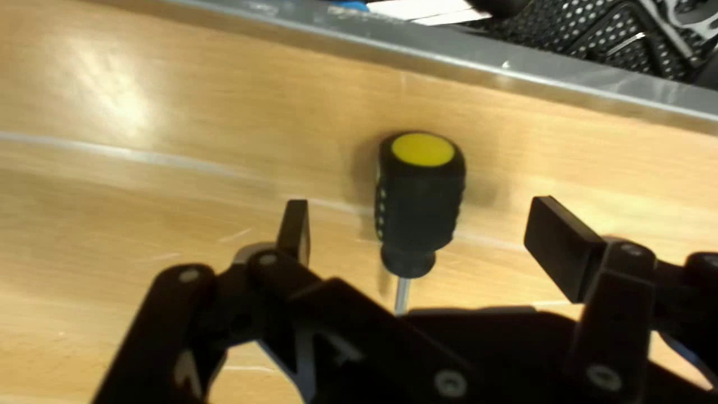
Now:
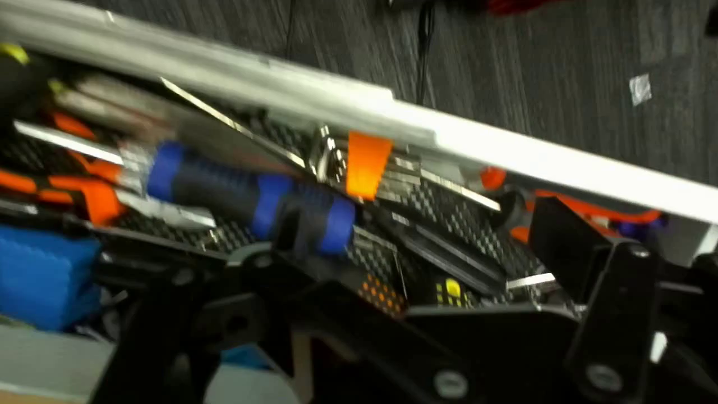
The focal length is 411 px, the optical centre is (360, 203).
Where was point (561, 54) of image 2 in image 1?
out of view
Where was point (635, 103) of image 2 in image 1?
out of view
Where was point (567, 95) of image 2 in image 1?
out of view
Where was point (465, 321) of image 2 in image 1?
on the gripper
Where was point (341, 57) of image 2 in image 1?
out of view
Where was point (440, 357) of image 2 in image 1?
on the gripper
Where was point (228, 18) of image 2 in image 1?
out of view
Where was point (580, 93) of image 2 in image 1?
out of view
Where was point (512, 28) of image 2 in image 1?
out of view
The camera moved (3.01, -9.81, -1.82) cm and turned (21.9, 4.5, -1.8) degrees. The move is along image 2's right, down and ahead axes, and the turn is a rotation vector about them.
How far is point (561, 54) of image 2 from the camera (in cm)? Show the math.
Same point in image 1: out of view, so can't triangulate
Depth by eye ≈ 117.2 cm
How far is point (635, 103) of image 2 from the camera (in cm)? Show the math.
Same point in image 1: out of view, so can't triangulate
Depth by eye ≈ 120.2 cm
